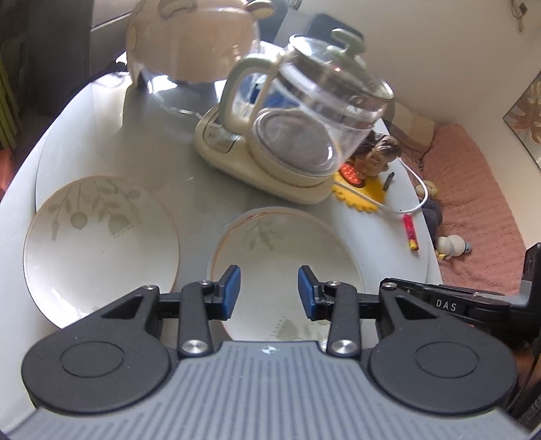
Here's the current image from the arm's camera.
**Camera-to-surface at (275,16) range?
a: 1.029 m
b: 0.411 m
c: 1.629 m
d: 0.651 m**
a

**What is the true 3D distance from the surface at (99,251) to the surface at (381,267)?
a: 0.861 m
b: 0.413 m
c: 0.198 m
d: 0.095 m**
b

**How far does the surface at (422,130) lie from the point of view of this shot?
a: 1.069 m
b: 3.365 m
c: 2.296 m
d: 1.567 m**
d

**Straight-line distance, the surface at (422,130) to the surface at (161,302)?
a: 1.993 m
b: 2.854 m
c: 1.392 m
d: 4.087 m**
a

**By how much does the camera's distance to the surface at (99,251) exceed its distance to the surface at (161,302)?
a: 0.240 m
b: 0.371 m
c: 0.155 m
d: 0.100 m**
c

